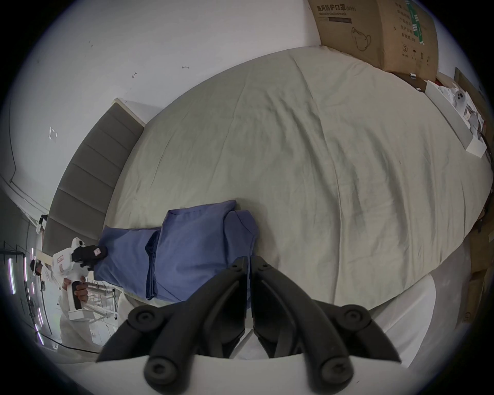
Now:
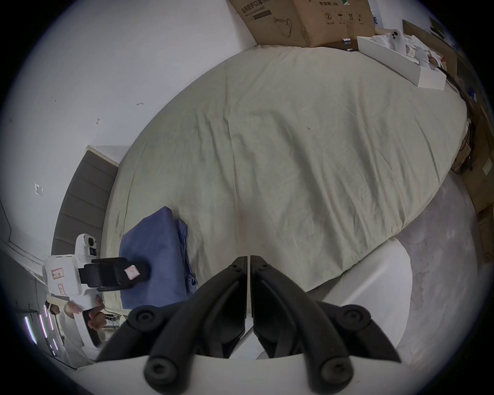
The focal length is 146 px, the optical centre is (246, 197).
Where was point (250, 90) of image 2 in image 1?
[335, 94]
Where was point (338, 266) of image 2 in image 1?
[402, 287]
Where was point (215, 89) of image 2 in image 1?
[286, 76]
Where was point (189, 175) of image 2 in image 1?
[267, 161]
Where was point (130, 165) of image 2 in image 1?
[164, 129]
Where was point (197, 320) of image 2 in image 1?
on the gripper
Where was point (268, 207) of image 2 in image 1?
[367, 227]
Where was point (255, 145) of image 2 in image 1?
[354, 157]
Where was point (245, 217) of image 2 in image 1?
[345, 231]
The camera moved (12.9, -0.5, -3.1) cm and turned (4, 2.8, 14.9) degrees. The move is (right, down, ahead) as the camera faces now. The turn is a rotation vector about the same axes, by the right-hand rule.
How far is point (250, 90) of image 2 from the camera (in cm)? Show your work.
In image 1: (335, 94)
Lens distortion: too large to triangulate
Depth by eye ≈ 32.3 cm
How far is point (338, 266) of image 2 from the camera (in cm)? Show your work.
In image 1: (402, 287)
Lens distortion: too large to triangulate
Depth by eye ≈ 12.7 cm
